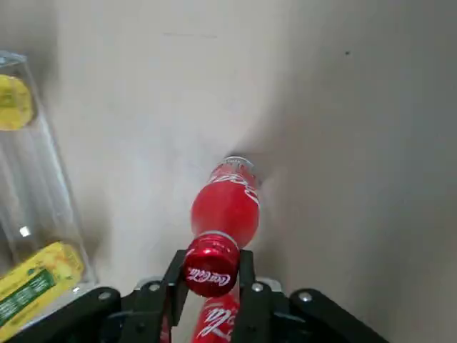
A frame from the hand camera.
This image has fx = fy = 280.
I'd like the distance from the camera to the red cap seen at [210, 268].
Close to 13.0 centimetres.

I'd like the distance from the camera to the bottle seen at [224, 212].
Close to 16.8 centimetres.

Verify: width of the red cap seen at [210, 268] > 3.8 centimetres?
No

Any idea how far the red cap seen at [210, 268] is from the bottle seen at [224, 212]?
Around 4.4 centimetres.

